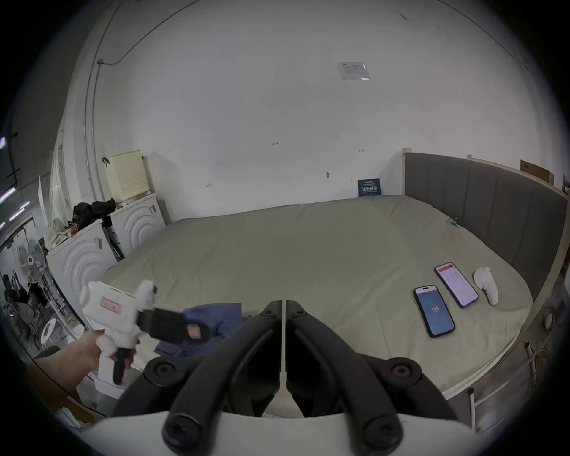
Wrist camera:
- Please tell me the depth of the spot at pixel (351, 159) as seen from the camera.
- The camera is 109.2 cm from the spot at pixel (351, 159).
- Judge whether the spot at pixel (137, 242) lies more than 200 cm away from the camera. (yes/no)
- No.
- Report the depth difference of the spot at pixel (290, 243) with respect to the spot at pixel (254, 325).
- Around 61.4 cm deeper.
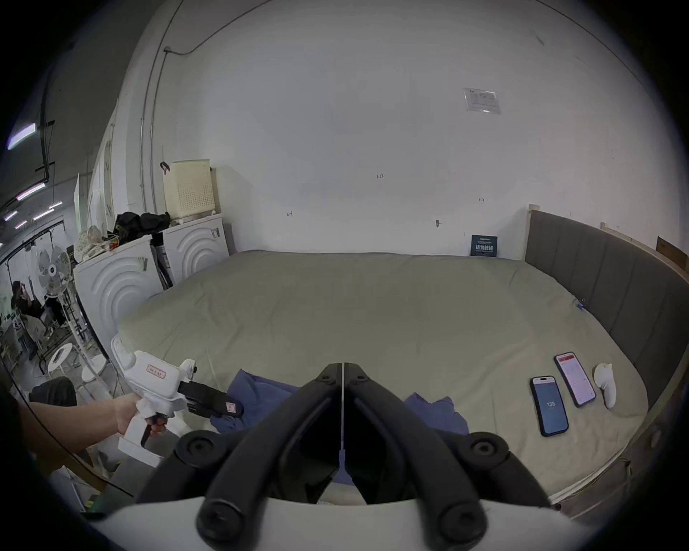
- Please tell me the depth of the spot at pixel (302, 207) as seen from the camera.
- The camera is 131.3 cm from the spot at pixel (302, 207).
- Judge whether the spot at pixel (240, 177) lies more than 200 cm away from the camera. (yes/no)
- No.
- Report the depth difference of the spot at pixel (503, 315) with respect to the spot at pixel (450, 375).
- Around 13.9 cm deeper.
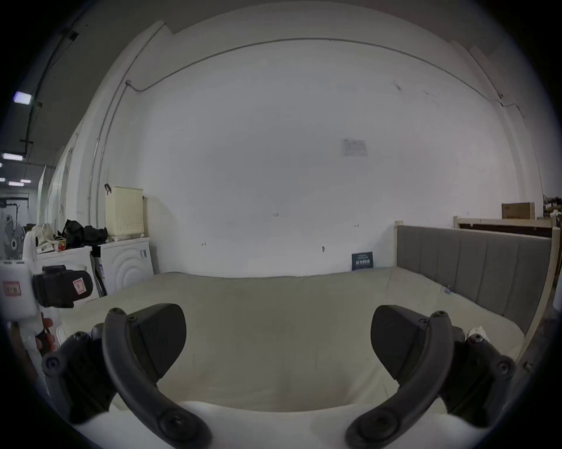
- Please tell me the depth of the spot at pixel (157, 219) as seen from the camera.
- The camera is 137.0 cm from the spot at pixel (157, 219).
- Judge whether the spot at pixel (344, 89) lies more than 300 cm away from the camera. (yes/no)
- No.
